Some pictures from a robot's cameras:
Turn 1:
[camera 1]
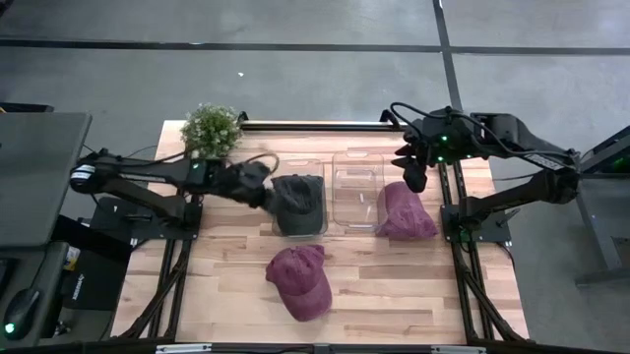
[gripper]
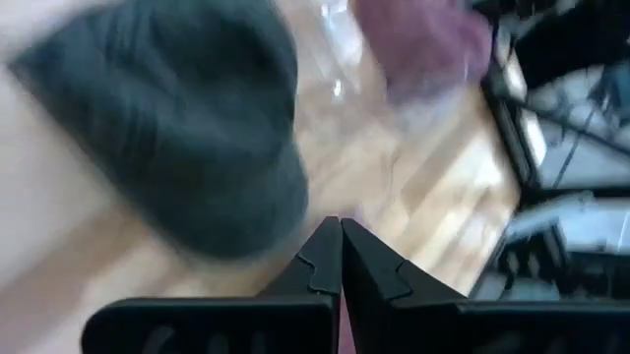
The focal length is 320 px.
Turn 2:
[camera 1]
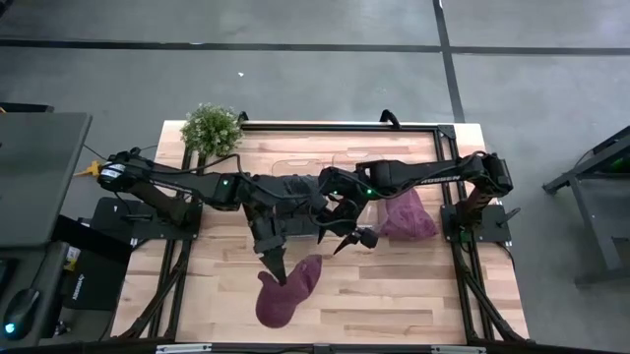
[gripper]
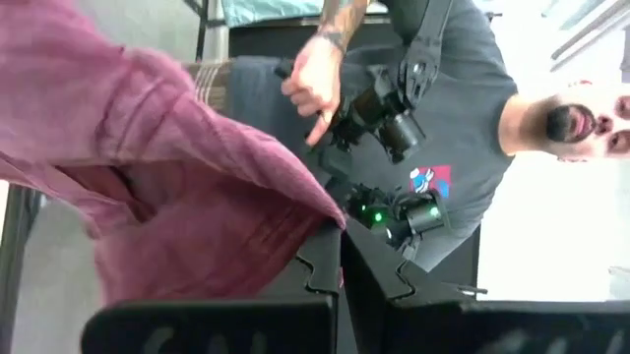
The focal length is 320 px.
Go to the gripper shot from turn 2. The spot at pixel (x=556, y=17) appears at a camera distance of 124.9 inches.
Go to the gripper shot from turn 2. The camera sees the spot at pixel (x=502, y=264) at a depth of 116.9 inches.
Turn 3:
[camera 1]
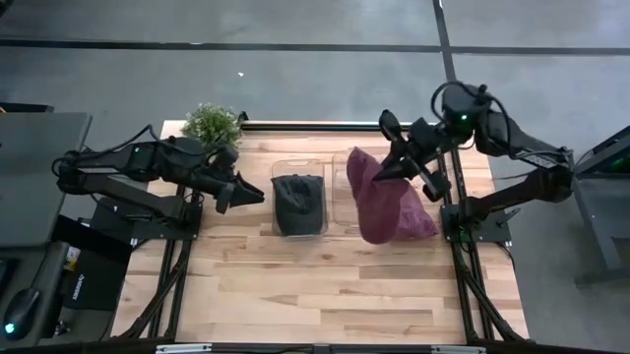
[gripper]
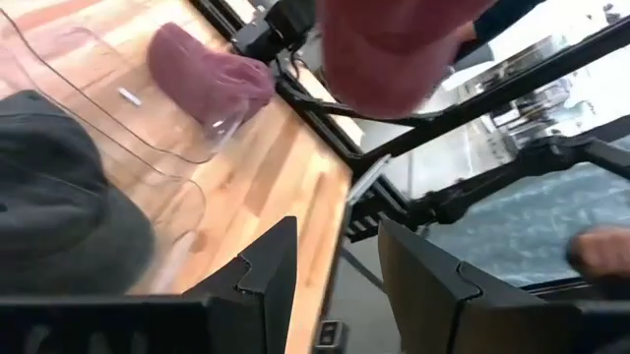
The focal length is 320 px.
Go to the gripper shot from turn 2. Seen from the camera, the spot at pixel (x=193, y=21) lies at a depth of 83.1 inches.
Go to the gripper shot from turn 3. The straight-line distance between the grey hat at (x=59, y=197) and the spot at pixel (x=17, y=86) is 7.4 inches.
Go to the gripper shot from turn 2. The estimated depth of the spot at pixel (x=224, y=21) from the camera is 90.9 inches.
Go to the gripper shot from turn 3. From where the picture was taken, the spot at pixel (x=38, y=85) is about 15.0 inches away.
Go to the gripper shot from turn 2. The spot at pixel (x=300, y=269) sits 2.7 inches from the camera.
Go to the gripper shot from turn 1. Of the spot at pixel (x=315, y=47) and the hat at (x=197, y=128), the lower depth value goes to the hat at (x=197, y=128).
